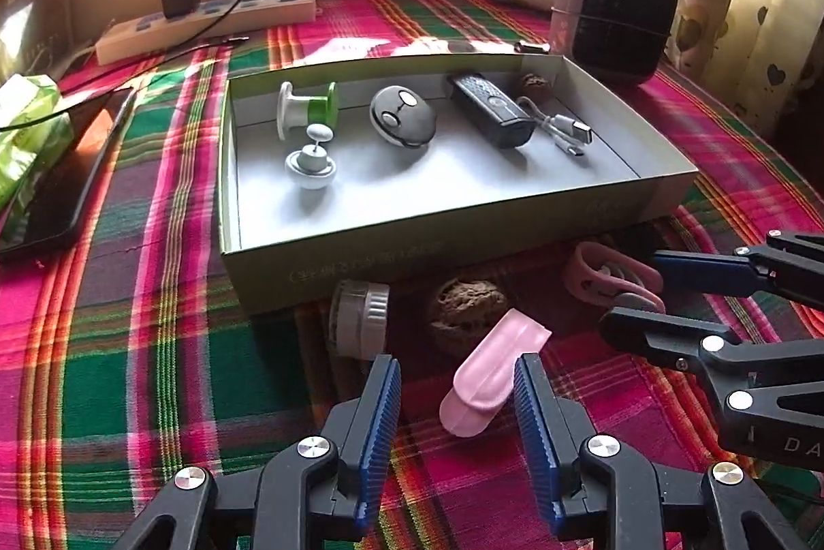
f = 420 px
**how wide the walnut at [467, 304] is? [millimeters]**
In reality, the walnut at [467, 304] is 30mm wide.

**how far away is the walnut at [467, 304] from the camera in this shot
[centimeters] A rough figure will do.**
From the lens, the walnut at [467, 304] is about 14cm away.

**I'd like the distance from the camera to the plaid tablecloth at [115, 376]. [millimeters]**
In camera coordinates, the plaid tablecloth at [115, 376] has a depth of 122mm.

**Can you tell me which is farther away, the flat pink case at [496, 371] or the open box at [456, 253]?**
From the camera's viewpoint, the farther of the flat pink case at [496, 371] and the open box at [456, 253] is the open box.

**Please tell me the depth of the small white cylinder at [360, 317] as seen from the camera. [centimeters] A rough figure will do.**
The depth of the small white cylinder at [360, 317] is 13cm.

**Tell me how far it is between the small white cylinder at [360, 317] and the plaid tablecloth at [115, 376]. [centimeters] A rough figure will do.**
The distance separating the small white cylinder at [360, 317] and the plaid tablecloth at [115, 376] is roughly 11cm.

